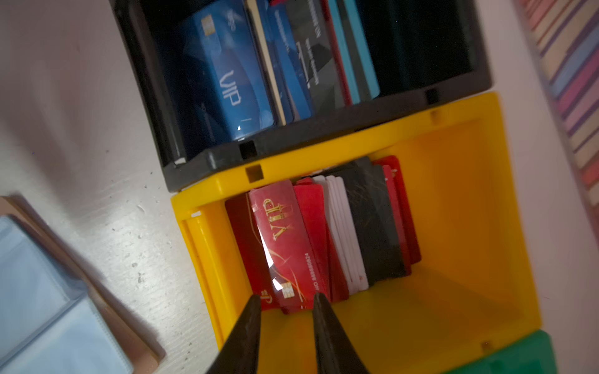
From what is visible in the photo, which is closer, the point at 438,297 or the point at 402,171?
the point at 438,297

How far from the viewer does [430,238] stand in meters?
0.161

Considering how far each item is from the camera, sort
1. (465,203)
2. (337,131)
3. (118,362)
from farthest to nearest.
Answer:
(118,362) → (465,203) → (337,131)

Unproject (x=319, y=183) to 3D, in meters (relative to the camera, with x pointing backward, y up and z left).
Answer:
(-0.155, 0.002, -0.023)

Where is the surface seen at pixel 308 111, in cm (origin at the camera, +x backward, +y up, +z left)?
(-14.7, 5.0, -1.4)

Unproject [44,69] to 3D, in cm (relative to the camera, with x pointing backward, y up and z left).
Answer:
(-14.9, 7.9, 17.4)

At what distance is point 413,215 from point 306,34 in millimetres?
154

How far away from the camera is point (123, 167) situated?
0.514 ft

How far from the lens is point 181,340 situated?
0.165m

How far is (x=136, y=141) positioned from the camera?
157 mm

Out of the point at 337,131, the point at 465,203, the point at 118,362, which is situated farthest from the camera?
the point at 118,362

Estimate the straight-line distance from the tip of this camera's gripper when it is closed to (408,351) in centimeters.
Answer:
7.2

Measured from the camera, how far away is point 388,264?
0.165 m

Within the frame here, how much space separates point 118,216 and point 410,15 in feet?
0.790

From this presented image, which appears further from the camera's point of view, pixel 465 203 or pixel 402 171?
pixel 402 171

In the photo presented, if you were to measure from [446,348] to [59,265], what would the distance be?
0.246 meters

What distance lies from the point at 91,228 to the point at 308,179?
0.164 m

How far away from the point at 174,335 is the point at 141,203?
10.0 centimetres

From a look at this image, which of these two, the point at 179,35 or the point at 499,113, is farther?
the point at 179,35

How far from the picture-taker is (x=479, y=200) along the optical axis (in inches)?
4.51

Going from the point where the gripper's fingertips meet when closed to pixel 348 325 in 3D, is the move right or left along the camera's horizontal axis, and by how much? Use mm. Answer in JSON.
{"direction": "right", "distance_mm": 40}

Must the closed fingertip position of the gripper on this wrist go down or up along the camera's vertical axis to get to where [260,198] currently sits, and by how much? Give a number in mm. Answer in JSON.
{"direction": "up", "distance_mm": 42}

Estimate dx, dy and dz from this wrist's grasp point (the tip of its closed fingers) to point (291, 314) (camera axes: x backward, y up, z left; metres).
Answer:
(-0.069, -0.042, -0.004)

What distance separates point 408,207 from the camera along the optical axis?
0.570 ft

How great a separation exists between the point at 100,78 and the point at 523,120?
0.358 m

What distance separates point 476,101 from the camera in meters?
0.100

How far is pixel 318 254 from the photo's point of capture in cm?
15.5
